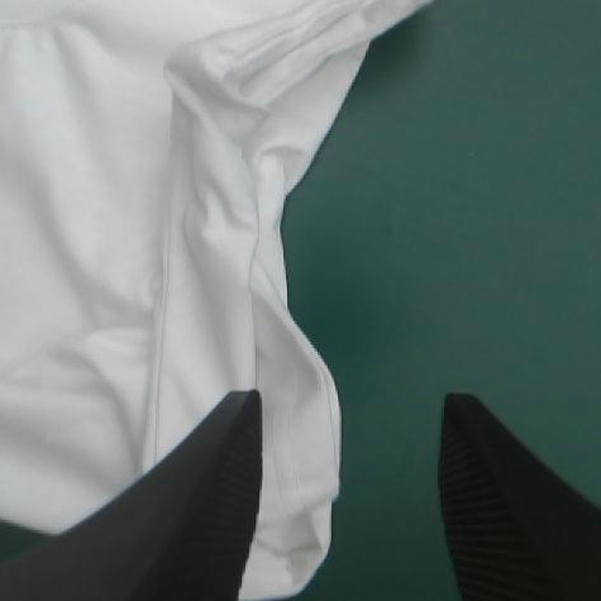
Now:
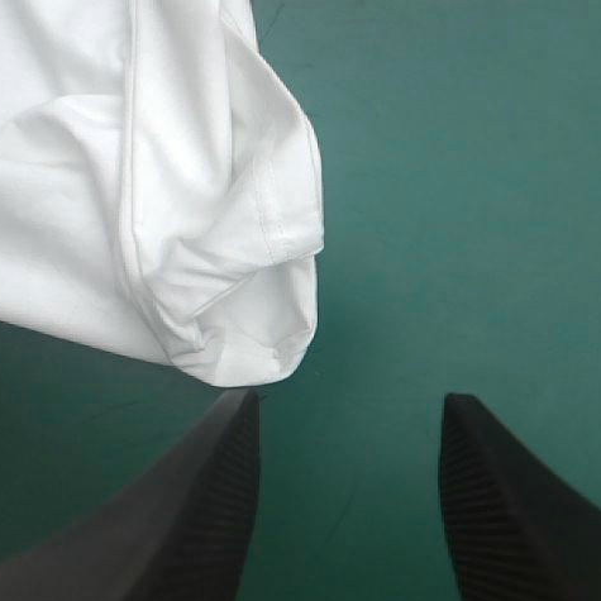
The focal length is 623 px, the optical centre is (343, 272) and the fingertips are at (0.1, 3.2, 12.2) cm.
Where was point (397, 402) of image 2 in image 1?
out of view
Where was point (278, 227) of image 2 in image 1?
[295, 485]
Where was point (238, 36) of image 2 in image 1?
[266, 297]
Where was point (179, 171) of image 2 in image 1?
[202, 405]
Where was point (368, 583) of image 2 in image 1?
out of view
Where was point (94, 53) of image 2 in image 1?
[126, 289]
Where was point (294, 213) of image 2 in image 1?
[311, 473]
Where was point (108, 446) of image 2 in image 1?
out of view
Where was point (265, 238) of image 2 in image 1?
[281, 496]
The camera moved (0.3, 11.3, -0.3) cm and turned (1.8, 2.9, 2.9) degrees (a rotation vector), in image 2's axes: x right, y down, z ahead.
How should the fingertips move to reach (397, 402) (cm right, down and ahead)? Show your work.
Match in image 1: out of view, so can't triangulate
Depth ≈ 28.3 cm
Right of the camera = (x − centre x) × depth ÷ focal length = (397 − 343) × 28.3 ÷ 623 = 2.5 cm
Down from the camera = (y − centre y) × depth ÷ focal length = (402 − 272) × 28.3 ÷ 623 = 5.9 cm
From the fingertips = (right, down, depth) − fingertips = (2.5, 5.9, 28.3) − (0.1, 3.2, 12.2) = (2.4, 2.7, 16.1) cm
Between the fingers? no
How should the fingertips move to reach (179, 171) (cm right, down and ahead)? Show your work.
Match in image 1: (202, 405)
Lens distortion: small
Without the rotation = (202, 405) rotated by (-1.8, -2.9, -2.9) degrees = (175, 435)
Parallax in y = 435 − 171 = 264 px
Pixels from centre = 435 − 272 = 163 px
Depth = (focal length × move down − pixels from centre × move ahead) ÷ parallax = (623 × 11.3 − 163 × (-0.3)) ÷ 264 = (7039.9 − (-48.9)) ÷ 264 = 7088.8 ÷ 264 = 26.9 cm
Right of the camera = (x − centre x) × depth ÷ focal length = (179 − 343) × 26.9 ÷ 623 = -7.1 cm
Down from the camera = (y − centre y) × depth ÷ focal length = (171 − 272) × 26.9 ÷ 623 = -4.4 cm
From the fingertips = (right, down, depth) − fingertips = (-7.1, -4.4, 26.9) − (0.1, 3.2, 12.2) = (-7.2, -7.6, 14.7) cm
Between the fingers? no
